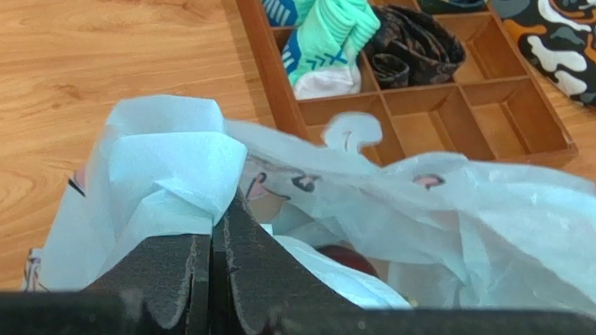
is the camera less than 310 millimeters away from the surface at (267, 86)
Yes or no? Answer: No.
What's the z-distance of the surface at (433, 112) from the camera? In millimeters, please. Number only. Answer: 600
Range to the surface at (259, 65)? In millimeters, please. Number only. Answer: 565
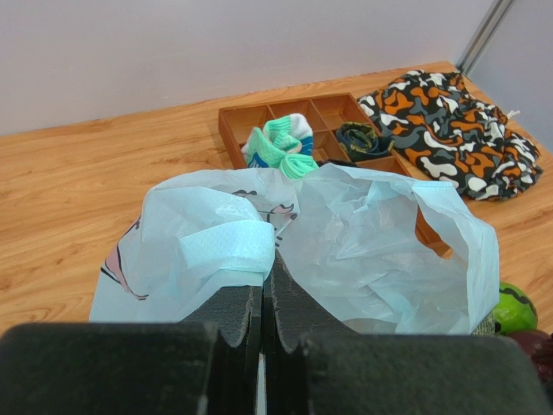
is the camera less than 1000 millimeters away from the surface at (480, 172)
Yes or no? Answer: Yes.
What's the z-distance of the surface at (74, 344) from the camera? In millimeters, please. Number only. Answer: 33
Range to the surface at (496, 40)? In millimeters, please. Number only. Answer: 884
